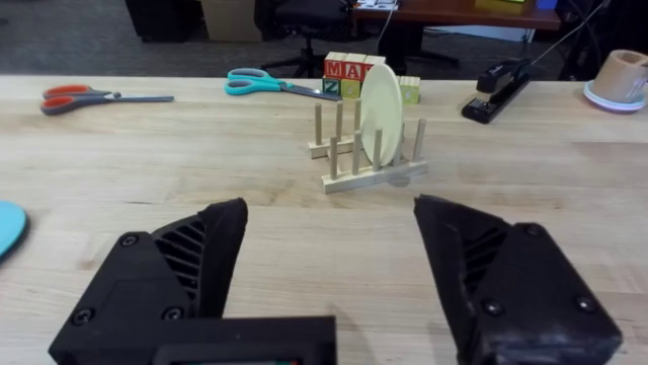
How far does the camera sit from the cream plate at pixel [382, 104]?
41.4 cm
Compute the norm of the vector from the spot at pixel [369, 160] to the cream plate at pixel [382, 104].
7.7 cm
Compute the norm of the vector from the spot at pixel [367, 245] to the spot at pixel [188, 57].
305.2 cm
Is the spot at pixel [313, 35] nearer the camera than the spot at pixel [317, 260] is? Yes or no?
no
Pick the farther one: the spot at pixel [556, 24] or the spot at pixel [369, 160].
the spot at pixel [556, 24]
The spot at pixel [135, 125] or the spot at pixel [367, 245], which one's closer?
the spot at pixel [367, 245]
